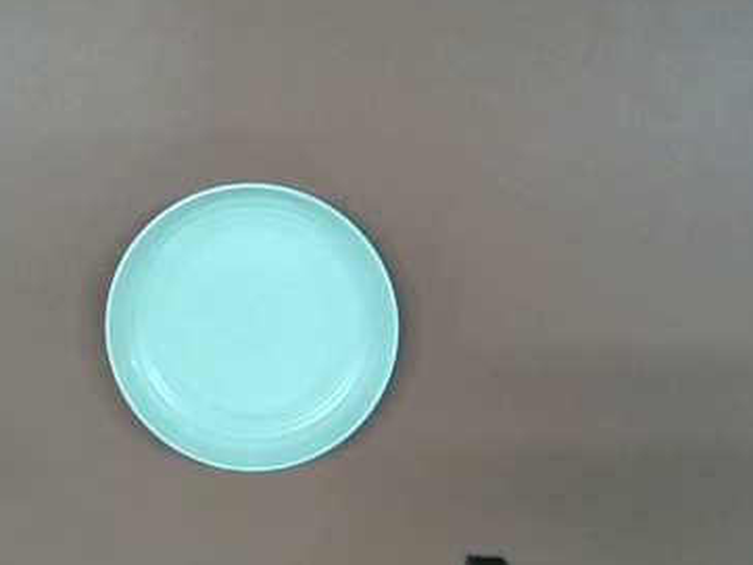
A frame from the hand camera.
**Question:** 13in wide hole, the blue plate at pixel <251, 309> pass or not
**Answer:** Yes

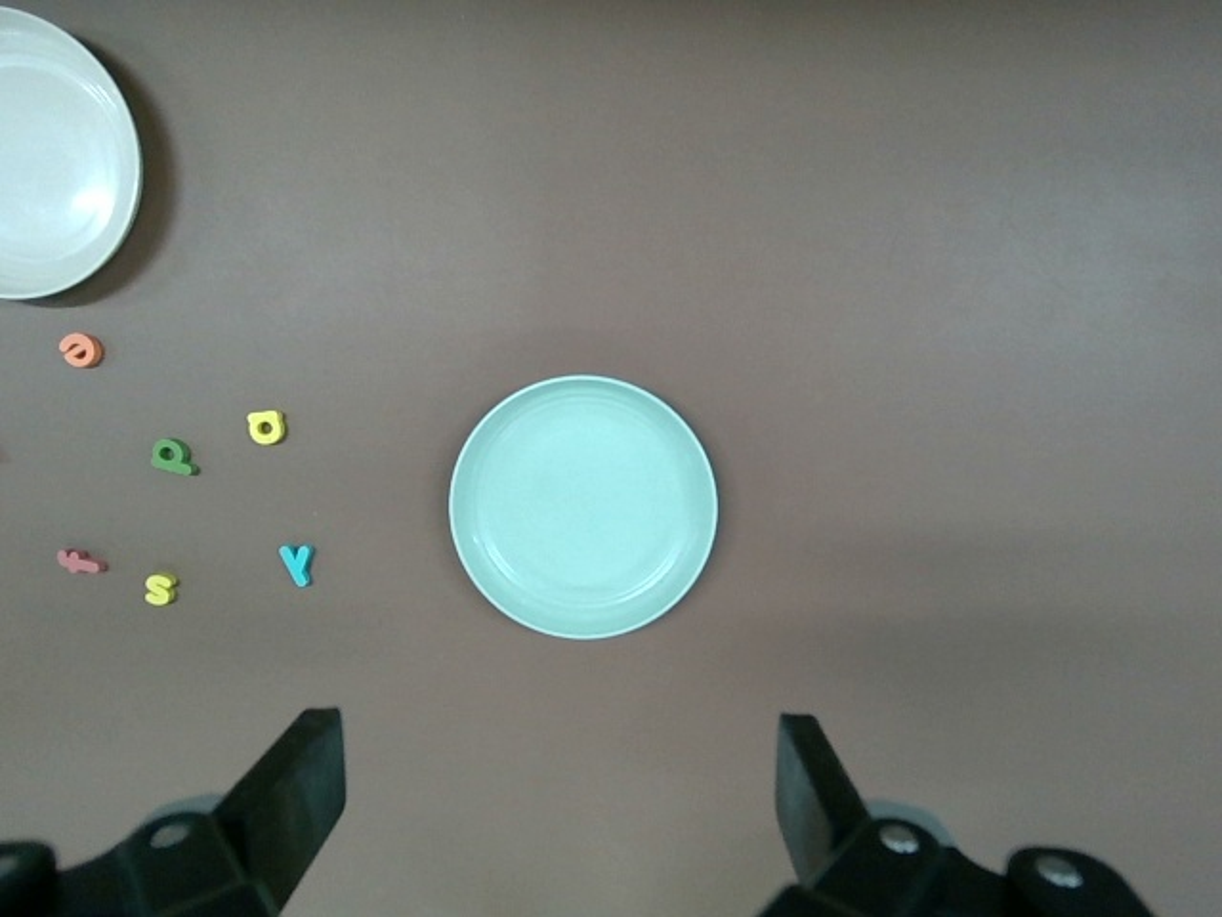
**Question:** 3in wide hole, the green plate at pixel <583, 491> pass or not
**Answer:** No

